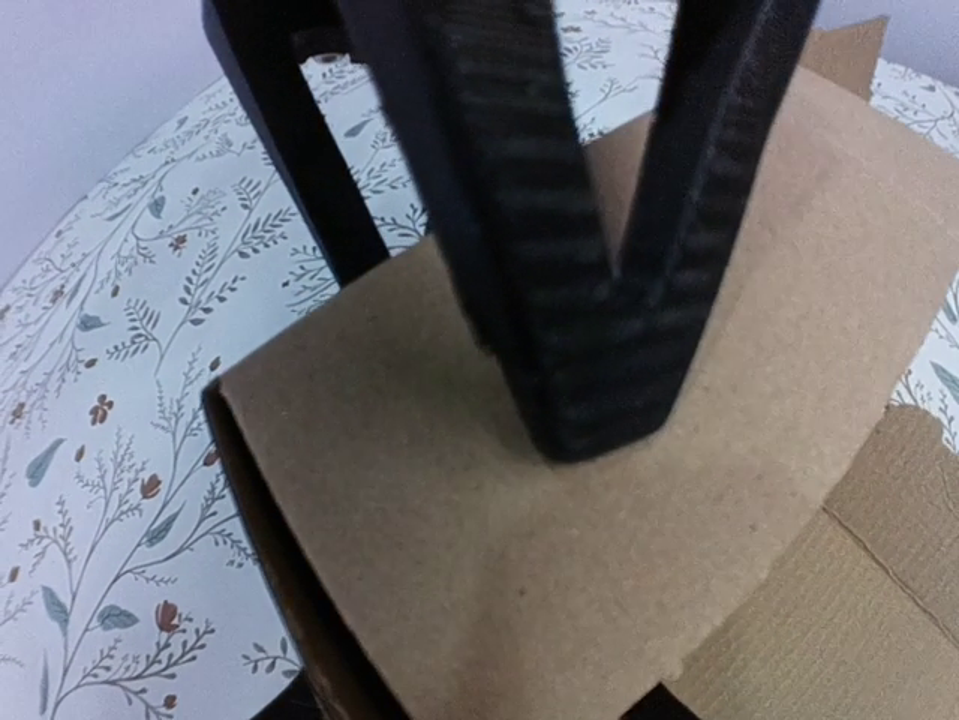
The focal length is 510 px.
Before approaching the box @ 454,576, the arm must first move 0.002m left and 0.050m up.
The alignment correction needed for the floral cloth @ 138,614 in the gripper's frame is 0.122m left and 0.058m down.
The approach-axis offset between the TCP and the floral cloth is 0.025m.
The box @ 454,576 is at a depth of 0.043m.
